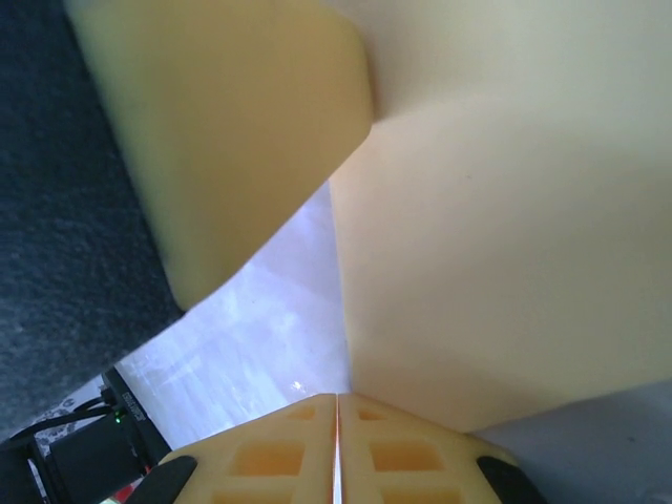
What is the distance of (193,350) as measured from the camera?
177 mm

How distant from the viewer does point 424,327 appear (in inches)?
2.75

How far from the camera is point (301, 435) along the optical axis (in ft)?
0.23

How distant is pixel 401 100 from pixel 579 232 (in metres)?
0.03

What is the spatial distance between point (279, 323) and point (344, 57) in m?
0.07

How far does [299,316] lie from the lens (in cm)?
10.0

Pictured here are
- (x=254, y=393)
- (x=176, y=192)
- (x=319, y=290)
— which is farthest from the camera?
(x=254, y=393)

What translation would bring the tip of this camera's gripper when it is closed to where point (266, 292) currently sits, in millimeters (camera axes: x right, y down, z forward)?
(-19, -26, 15)

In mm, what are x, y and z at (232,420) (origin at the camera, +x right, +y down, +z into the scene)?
(-42, 67, 168)

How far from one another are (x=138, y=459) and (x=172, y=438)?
0.181 feet

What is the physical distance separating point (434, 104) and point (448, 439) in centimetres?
5.3

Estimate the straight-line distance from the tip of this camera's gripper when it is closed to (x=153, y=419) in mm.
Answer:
277

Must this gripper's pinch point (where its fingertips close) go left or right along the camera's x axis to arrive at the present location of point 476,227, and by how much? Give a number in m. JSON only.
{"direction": "right", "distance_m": 0.019}

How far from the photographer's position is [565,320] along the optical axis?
0.05m

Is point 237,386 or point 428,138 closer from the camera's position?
point 428,138

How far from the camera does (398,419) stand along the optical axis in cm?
7.6

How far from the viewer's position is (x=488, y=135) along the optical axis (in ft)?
0.17

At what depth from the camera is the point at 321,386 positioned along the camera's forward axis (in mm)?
103

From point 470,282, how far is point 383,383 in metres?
0.03

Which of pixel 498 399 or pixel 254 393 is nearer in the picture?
pixel 498 399

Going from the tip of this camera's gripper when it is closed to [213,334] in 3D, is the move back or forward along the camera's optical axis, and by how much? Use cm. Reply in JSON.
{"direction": "forward", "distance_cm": 5.7}

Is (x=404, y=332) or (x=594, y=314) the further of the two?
(x=404, y=332)

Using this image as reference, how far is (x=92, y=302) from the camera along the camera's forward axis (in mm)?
32

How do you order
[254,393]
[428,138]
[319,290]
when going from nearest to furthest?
1. [428,138]
2. [319,290]
3. [254,393]

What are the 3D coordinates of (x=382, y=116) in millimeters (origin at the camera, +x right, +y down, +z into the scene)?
(7, -21, 62)

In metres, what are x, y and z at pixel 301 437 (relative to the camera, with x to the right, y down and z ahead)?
(-0.006, 0.031, 0.069)

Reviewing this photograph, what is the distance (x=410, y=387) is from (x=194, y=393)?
153 mm
